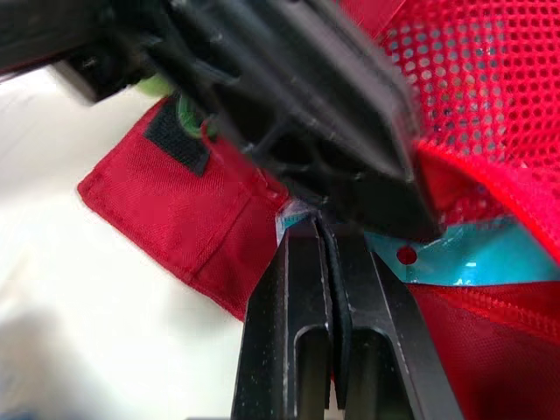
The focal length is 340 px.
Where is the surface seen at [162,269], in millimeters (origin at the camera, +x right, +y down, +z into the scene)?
(-36, 17, 102)

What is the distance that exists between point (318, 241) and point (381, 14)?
0.057 m

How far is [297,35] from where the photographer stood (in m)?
0.053

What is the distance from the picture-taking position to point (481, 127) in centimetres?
8.6

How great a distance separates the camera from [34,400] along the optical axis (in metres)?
0.084

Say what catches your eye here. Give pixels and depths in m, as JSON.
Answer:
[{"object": "teal packet", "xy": [464, 257], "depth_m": 0.082}]

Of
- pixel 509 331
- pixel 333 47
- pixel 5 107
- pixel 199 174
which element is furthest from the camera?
pixel 5 107

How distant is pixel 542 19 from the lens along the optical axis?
8.8 centimetres

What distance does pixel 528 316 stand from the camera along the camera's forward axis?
8.0 cm

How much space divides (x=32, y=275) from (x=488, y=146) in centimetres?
13.5

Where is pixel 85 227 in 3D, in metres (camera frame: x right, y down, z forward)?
(-0.064, 0.005, 0.111)

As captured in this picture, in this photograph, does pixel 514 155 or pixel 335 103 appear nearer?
pixel 335 103

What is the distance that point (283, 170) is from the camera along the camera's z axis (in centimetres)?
6.2

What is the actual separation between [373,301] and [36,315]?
95 mm

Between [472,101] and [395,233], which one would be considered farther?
[472,101]

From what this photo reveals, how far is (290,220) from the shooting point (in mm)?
92

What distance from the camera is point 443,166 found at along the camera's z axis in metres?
0.064

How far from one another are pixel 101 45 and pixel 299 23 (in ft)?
0.137
